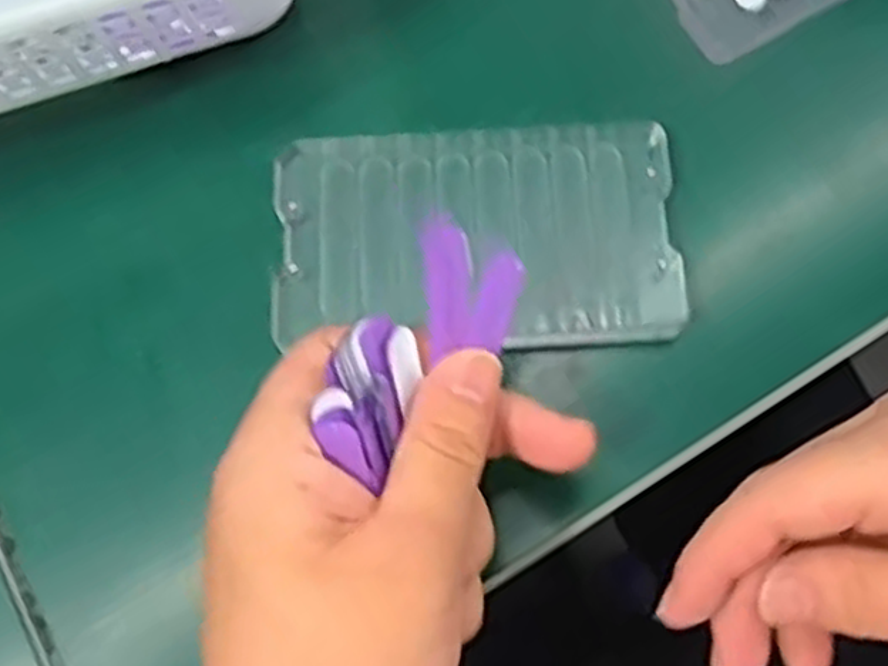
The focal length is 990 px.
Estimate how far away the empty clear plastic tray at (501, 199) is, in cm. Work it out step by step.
Edges: (272, 277), (682, 255)
Physical span ~ 12.4 cm
Apparent span = sqrt((682 - 272)**2 + (277 - 255)**2) = 411 px
Depth = focal length * physical span / apparent span = 990 * 12.4 / 411 = 29.9 cm
